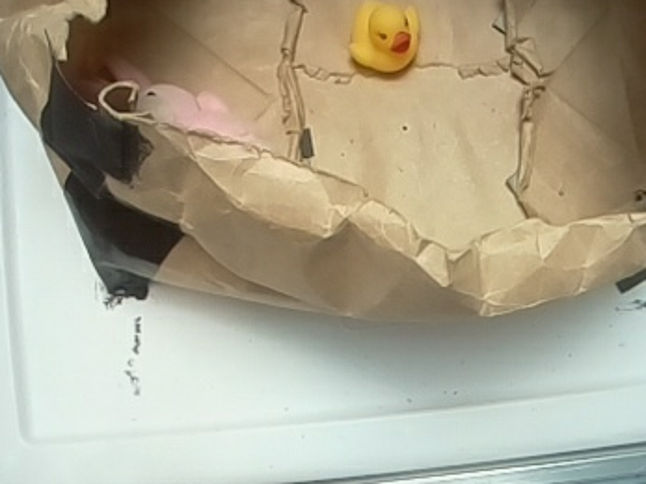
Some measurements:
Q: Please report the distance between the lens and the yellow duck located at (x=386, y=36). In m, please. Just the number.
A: 0.289
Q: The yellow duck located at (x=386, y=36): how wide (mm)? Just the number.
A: 32
